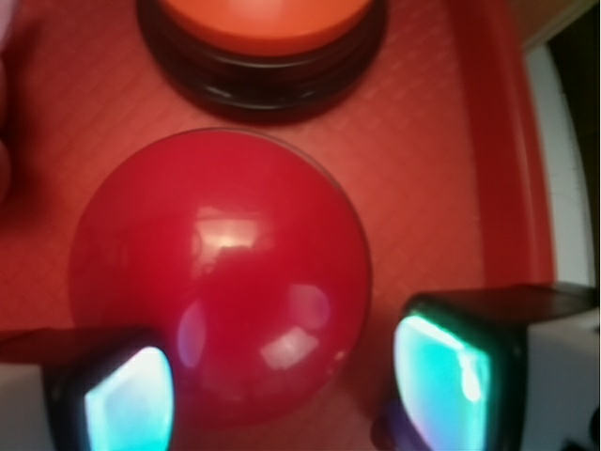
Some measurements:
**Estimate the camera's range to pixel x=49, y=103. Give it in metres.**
0.100 metres

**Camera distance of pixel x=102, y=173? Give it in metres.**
0.101 metres

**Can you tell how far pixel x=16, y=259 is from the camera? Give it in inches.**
3.7 inches

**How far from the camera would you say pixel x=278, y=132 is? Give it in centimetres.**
10.8 centimetres

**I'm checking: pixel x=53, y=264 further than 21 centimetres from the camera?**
no

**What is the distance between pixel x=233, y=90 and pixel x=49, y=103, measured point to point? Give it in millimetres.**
66 millimetres

